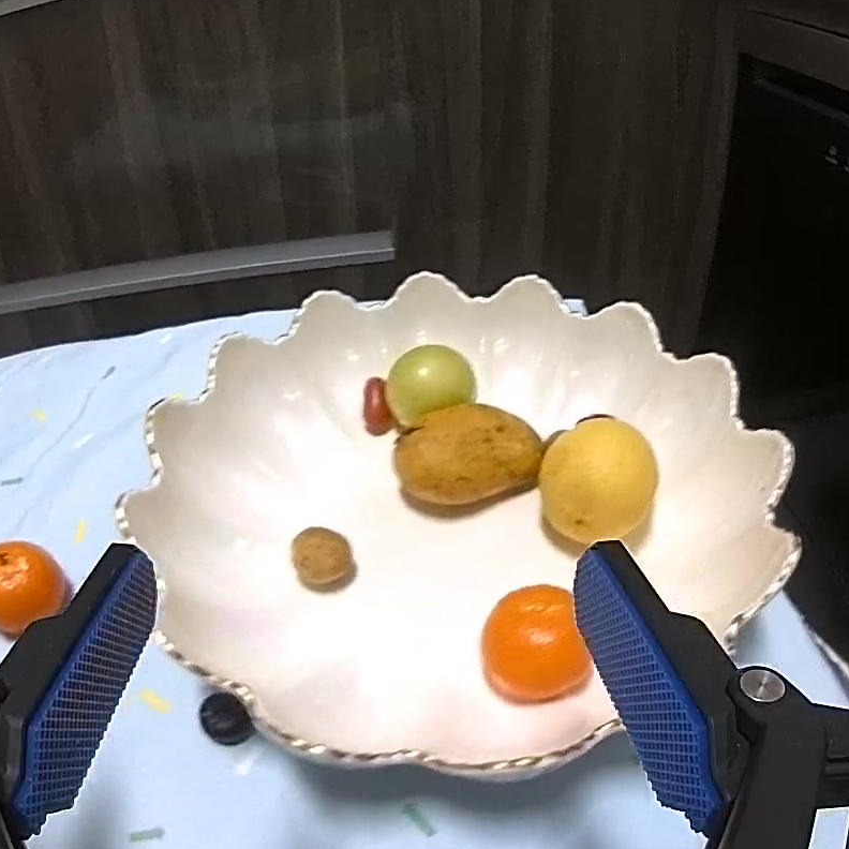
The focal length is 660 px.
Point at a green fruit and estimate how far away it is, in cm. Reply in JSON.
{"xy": [428, 381], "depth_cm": 34.2}
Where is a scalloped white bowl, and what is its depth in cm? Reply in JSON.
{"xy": [368, 671], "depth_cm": 24.9}
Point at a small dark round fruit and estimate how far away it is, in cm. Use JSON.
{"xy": [225, 719], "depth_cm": 23.1}
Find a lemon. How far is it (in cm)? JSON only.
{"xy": [600, 467], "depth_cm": 26.8}
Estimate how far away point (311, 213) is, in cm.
71.2
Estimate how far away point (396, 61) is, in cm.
62.3
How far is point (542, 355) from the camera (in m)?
0.367
